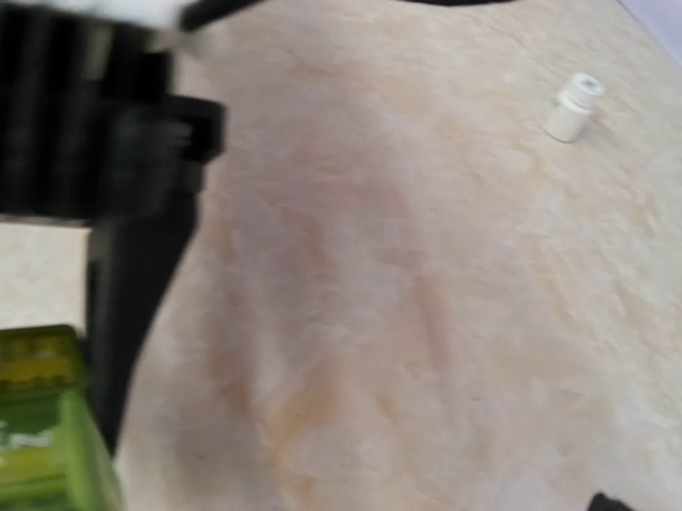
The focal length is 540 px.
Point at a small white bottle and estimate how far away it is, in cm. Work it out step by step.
Location: (577, 101)
Edges: (556, 138), (591, 76)
Span in the image = sqrt((591 - 556)**2 + (138 - 76)**2) = 71 px
Actual span ~ 5.4 cm
Distance from the camera = focal length * actual span / span in the image = 540 * 5.4 / 71 = 41.1 cm
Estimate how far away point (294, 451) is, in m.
0.240
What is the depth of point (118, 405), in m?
0.135
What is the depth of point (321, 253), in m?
0.307
